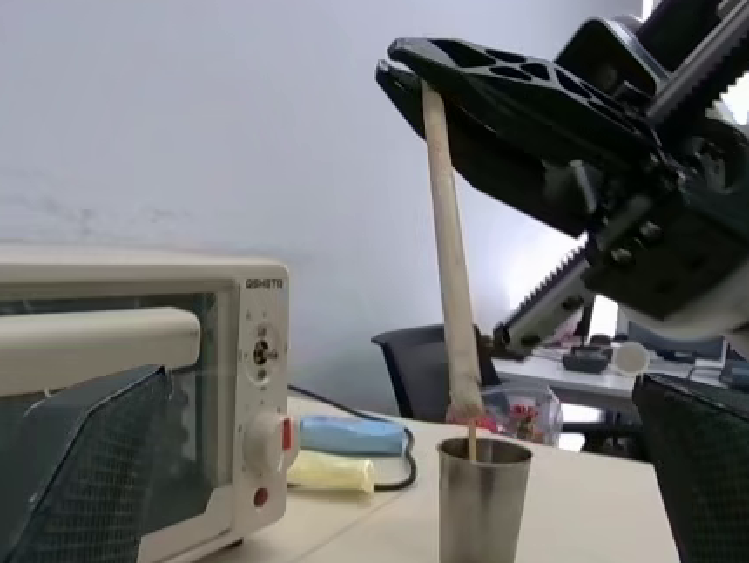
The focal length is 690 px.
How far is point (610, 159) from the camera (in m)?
0.18
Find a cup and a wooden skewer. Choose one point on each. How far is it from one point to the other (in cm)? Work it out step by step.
Cup: pixel (483, 492), depth ≈ 43.2 cm
Wooden skewer: pixel (458, 295), depth ≈ 15.4 cm
Gap in the image plane ≈ 11.6 cm
Depth gap = 43.2 − 15.4 = 27.8 cm
Straight-line distance = √(gap in the image plane² + depth gap²) = √(11.6² + 27.8²) = 30.1 cm
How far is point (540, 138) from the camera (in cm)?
17.7
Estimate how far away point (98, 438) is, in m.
0.07
